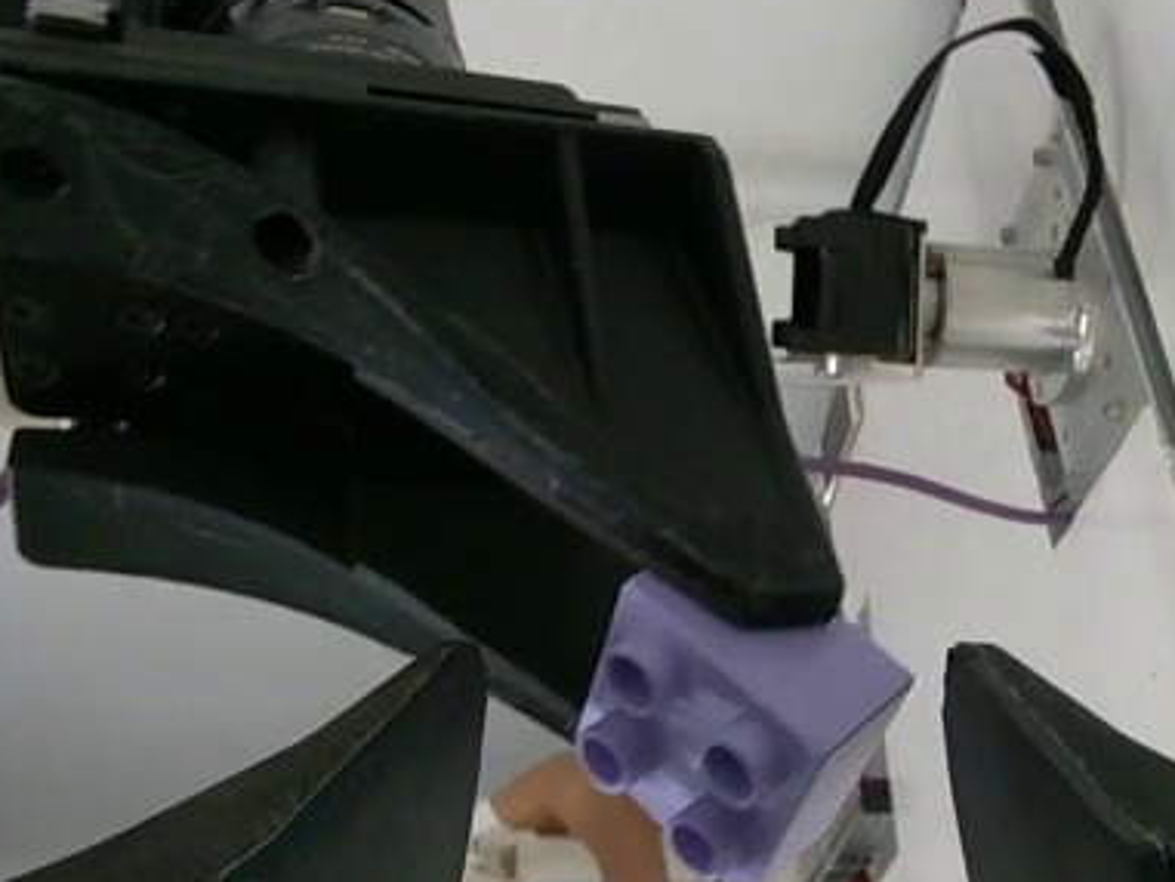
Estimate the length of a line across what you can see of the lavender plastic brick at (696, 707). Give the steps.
Real size ≈ 3.4 cm
Edge pixels: (601, 658), (852, 789)
Size in pixels = √((852 − 601)² + (789 − 658)²) = 283 px
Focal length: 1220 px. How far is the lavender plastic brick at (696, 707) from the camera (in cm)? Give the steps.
Depth = focal length × real size ÷ size in pixels = 1220 × 3.4 ÷ 283 = 14.7 cm
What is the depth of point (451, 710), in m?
0.129
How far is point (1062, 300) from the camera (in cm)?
61.7
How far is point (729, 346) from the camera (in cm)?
17.1
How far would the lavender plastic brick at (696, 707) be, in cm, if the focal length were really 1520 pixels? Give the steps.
Depth = focal length × real size ÷ size in pixels = 1520 × 3.4 ÷ 283 = 18.3 cm
